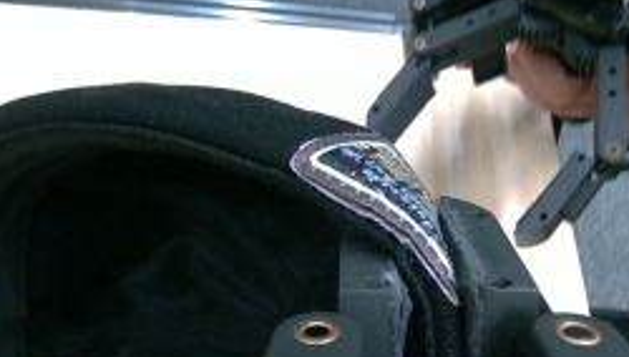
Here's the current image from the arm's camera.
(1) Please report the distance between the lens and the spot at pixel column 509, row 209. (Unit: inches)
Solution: 12.2
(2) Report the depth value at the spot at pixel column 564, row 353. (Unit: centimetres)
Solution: 6.3
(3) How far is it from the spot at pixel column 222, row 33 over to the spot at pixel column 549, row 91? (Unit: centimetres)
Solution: 22.4
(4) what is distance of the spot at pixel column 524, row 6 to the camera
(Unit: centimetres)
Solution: 23.3
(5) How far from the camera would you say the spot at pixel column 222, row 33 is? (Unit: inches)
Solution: 15.0
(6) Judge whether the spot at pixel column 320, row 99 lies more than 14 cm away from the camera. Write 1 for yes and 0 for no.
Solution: 1
